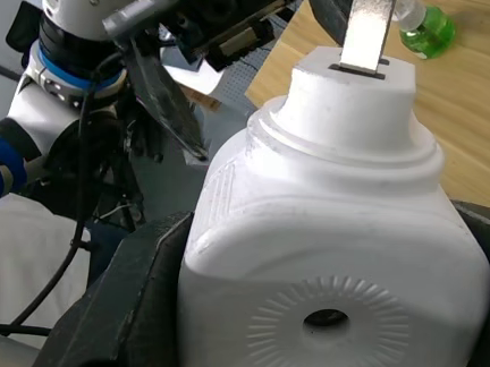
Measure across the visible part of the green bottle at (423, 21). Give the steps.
Real size ~ 4.2 cm
Opposite edges: (403, 42), (438, 8)
Apparent size = sqrt((438 - 403)**2 + (42 - 8)**2) = 49 px
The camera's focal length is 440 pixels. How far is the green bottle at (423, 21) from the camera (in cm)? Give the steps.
Distance = focal length * real size / apparent size = 440 * 4.2 / 49 = 37.7 cm
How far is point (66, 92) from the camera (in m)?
0.31
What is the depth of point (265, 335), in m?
0.08
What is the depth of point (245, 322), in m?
0.08
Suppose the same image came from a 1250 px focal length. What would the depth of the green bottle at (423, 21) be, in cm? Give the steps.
Distance = focal length * real size / apparent size = 1250 * 4.2 / 49 = 107.1 cm
